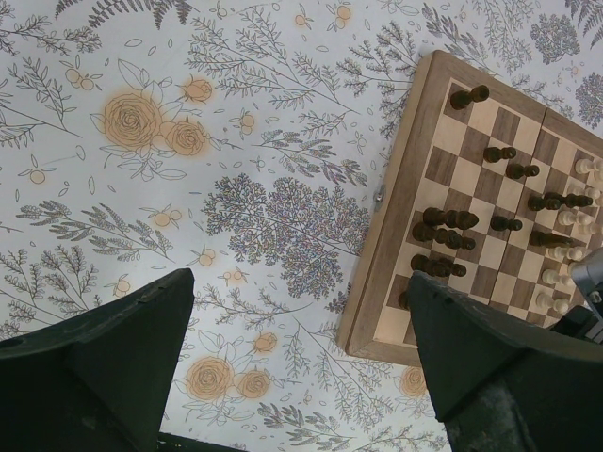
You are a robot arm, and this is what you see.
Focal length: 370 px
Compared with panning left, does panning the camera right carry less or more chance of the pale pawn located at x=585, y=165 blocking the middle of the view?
more
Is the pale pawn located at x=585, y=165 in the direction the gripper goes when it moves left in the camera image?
no
